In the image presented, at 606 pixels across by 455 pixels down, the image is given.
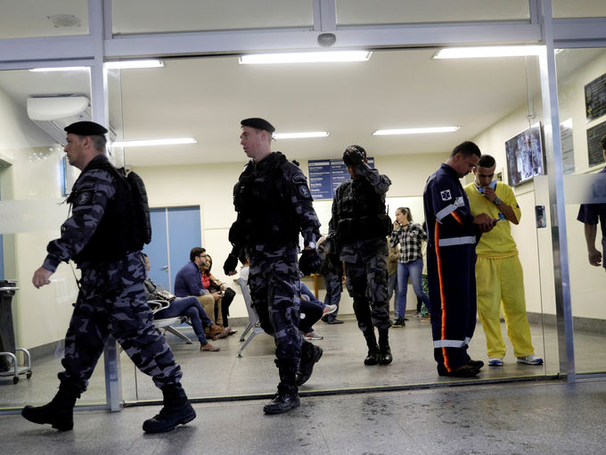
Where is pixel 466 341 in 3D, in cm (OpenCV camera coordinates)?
(107, 75, 407)

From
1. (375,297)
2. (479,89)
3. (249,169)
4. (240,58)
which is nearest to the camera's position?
(249,169)

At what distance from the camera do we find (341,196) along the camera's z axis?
15.9 feet

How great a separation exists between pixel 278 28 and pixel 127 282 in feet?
6.08

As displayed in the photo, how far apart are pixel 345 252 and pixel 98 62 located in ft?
7.18

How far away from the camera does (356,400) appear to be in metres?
3.61

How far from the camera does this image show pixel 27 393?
3773 mm

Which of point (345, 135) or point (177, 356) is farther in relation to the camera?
point (345, 135)

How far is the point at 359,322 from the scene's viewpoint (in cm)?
485

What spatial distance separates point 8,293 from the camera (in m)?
3.90

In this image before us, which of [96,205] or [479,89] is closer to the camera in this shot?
[96,205]

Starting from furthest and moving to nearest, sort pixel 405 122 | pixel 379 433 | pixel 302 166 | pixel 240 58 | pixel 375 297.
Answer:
pixel 302 166 > pixel 405 122 > pixel 240 58 > pixel 375 297 > pixel 379 433

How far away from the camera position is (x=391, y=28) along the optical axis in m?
3.93

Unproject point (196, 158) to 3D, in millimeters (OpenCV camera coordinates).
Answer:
(-1891, -1227, 11176)

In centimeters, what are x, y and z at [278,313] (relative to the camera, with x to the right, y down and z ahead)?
(-13, 47, 340)

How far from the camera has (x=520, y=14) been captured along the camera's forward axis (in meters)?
3.98

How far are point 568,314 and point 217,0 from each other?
9.60 ft

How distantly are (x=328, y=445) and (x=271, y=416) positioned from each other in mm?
693

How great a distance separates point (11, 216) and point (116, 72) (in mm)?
1089

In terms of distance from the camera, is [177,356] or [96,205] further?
[177,356]

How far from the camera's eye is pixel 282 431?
297 cm

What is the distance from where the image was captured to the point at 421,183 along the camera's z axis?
11776mm

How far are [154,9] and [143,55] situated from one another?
310 millimetres
